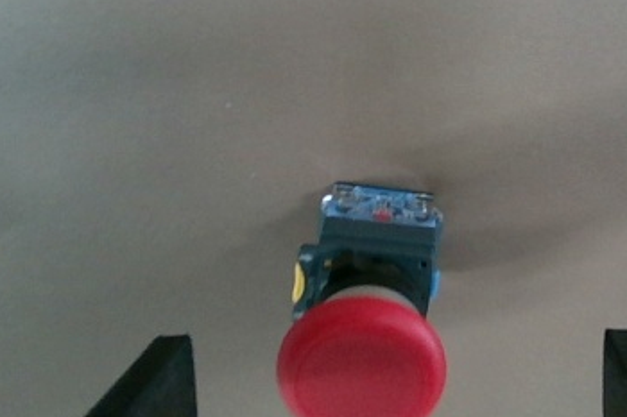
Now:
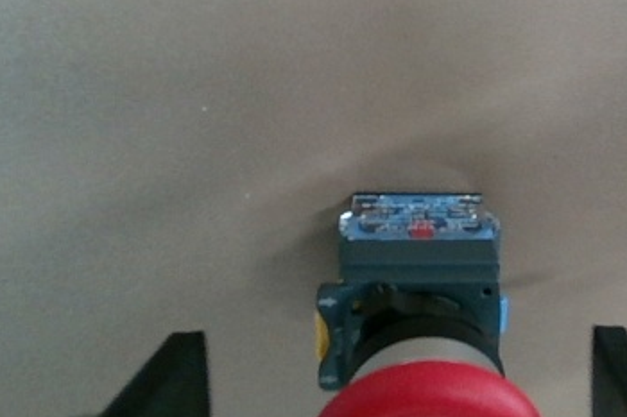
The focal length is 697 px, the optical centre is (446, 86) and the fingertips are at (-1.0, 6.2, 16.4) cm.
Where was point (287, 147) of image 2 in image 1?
[287, 141]
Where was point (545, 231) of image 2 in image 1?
[480, 229]
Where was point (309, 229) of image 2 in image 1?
[297, 206]
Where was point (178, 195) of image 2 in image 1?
[200, 168]
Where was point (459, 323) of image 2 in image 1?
[398, 281]
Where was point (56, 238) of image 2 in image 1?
[102, 191]
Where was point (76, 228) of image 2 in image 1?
[119, 185]
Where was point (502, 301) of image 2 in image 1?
[435, 274]
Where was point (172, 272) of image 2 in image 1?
[189, 228]
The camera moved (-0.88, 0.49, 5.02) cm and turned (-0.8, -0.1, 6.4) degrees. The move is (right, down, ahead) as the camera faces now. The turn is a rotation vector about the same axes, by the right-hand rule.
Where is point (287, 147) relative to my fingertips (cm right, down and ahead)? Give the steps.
Match in image 1: (287, 141)
Lens distortion: small
Without the rotation = (287, 141) rotated by (0.8, 0.1, -6.4) degrees = (295, 148)
Shift in x = 295 - 287 = 8 px, too small to triangulate
Estimated depth ~ 16.7 cm
Right of the camera = (x - centre x) * depth / focal length = (287 - 446) * 16.7 / 697 = -3.8 cm
Down from the camera = (y - centre y) * depth / focal length = (147 - 86) * 16.7 / 697 = 1.5 cm
From the fingertips = (right, down, depth) - fingertips = (-3.8, 1.5, 16.7) - (-1.0, 6.2, 16.4) = (-2.8, -4.7, 0.3) cm
Between the fingers? no
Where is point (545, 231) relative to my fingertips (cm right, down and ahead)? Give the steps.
Match in image 1: (480, 229)
Lens distortion: small
Without the rotation = (480, 229) rotated by (0.8, 0.1, -6.4) degrees = (496, 214)
Shift in x = 496 - 545 = -49 px
Pixels from centre = 496 - 446 = 50 px
Depth = (focal length * move right - pixels from centre * move ahead) / shift = (697 * (-0.88) - 50 * 5.02) / (-49) = (-613.36 - 251) / (-49) = -864.36 / (-49) = 17.6 cm
Right of the camera = (x - centre x) * depth / focal length = (545 - 446) * 17.6 / 697 = 2.5 cm
Down from the camera = (y - centre y) * depth / focal length = (231 - 86) * 17.6 / 697 = 3.7 cm
From the fingertips = (right, down, depth) - fingertips = (2.5, 3.7, 17.6) - (-1.0, 6.2, 16.4) = (3.5, -2.5, 1.2) cm
Between the fingers? no
